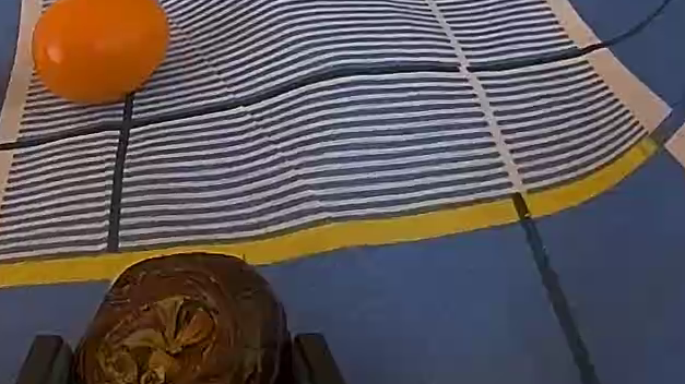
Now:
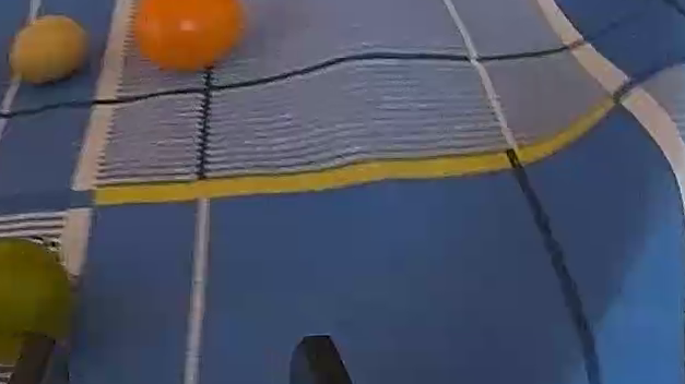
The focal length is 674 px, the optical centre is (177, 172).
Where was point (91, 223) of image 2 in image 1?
out of view
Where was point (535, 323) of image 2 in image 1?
out of view
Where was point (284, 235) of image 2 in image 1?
hidden
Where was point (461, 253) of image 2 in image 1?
[457, 351]
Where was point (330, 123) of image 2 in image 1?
[280, 168]
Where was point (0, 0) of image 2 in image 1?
out of view
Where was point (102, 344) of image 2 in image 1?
out of view
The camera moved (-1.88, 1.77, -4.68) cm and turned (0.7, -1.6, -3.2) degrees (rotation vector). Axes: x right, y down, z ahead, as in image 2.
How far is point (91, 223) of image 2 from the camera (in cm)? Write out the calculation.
Same point in image 1: out of view, so can't triangulate
Estimated depth ≈ 19.9 cm
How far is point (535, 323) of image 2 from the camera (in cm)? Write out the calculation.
Same point in image 1: out of view, so can't triangulate
Estimated depth ≈ 14.2 cm
